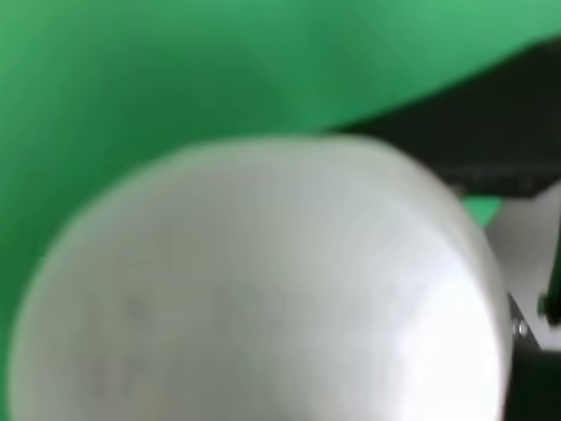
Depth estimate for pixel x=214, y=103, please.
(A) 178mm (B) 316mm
B
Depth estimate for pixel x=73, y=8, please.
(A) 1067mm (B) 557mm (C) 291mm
C
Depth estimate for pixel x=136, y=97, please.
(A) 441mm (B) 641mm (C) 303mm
C
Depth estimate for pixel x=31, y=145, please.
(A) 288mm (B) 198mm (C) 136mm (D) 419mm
A
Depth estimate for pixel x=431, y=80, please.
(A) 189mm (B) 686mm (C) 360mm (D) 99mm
C
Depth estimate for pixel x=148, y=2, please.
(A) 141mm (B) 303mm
B
